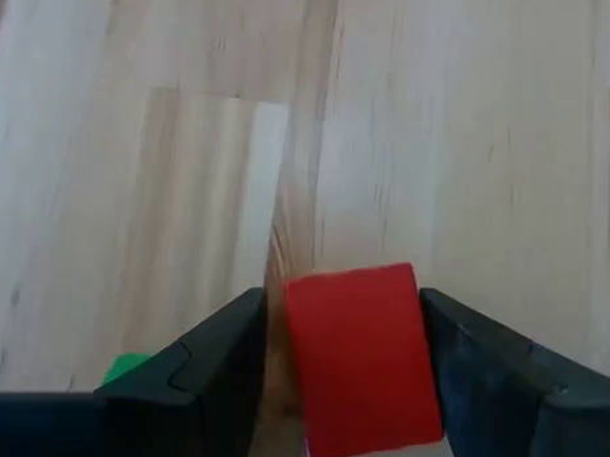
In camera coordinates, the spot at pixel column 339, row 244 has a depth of 11.5cm.
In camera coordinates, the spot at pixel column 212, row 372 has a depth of 6.3cm.
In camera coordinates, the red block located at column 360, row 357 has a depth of 9.0cm.
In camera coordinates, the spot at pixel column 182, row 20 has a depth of 12.4cm.
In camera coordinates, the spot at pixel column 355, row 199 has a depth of 11.8cm.
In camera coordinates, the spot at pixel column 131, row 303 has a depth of 11.1cm.
